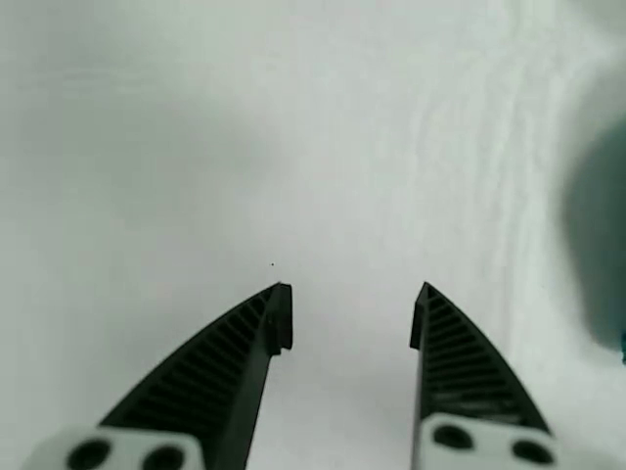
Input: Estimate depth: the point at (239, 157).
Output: ~21.6 cm.
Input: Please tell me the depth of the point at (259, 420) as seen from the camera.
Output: ~24.9 cm.
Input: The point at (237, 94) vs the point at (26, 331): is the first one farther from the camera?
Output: No.
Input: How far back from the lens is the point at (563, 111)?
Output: ~18.0 cm.
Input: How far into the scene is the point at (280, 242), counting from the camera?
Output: ~22.2 cm.
